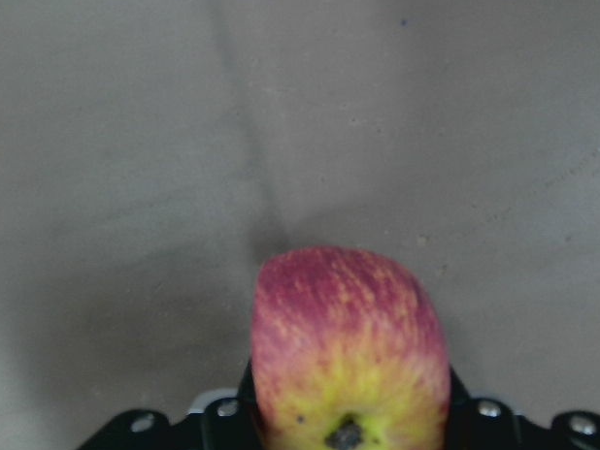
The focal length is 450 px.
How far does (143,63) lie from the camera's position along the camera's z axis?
0.475 ft

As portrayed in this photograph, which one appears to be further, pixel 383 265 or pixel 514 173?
pixel 514 173

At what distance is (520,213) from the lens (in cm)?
15.9

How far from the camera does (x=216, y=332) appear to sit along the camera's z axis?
0.161m

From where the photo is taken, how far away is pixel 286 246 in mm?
157

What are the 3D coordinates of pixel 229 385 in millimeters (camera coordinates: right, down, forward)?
(-26, 58, 164)

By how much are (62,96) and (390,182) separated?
0.368ft

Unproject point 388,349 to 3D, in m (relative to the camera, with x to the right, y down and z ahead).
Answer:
(0.021, 0.029, 0.106)

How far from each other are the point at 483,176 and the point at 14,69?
0.159m

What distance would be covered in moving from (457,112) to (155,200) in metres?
0.107

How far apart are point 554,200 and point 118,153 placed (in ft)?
0.498

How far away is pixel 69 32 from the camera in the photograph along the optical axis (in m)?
0.142

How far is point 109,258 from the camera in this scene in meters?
0.155

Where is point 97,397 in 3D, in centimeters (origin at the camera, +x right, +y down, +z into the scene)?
(-7.3, 6.2, 16.3)

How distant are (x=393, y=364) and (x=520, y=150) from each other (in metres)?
0.095

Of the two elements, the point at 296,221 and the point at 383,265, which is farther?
the point at 296,221

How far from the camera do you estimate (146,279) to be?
15.6 centimetres

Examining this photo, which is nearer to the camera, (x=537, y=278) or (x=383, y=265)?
(x=383, y=265)

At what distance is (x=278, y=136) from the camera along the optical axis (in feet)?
0.494

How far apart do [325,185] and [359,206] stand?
1.4 cm

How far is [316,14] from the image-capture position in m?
0.145
